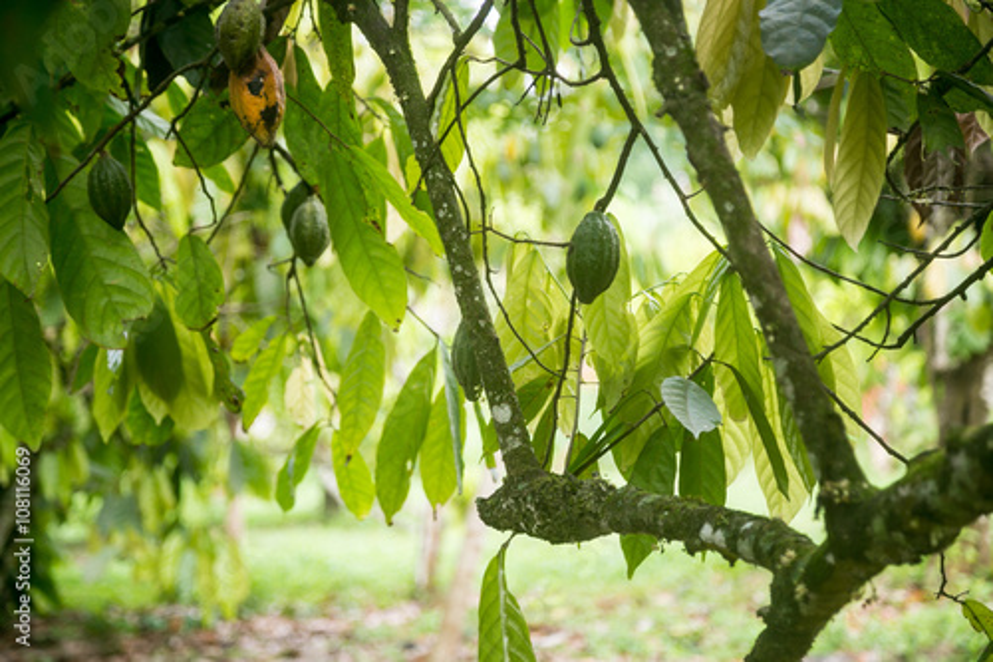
If I'm looking through this camera, how far away is the green cocoa pod @ (592, 257)? (Unit: cm) Just the number.
187
distance camera the green leaf @ (614, 332)
(Unit: cm) Just the number.
195
Compute the depth of the yellow leaf @ (860, 158) in camera coordinates. (Unit: cm) Just the number.
199
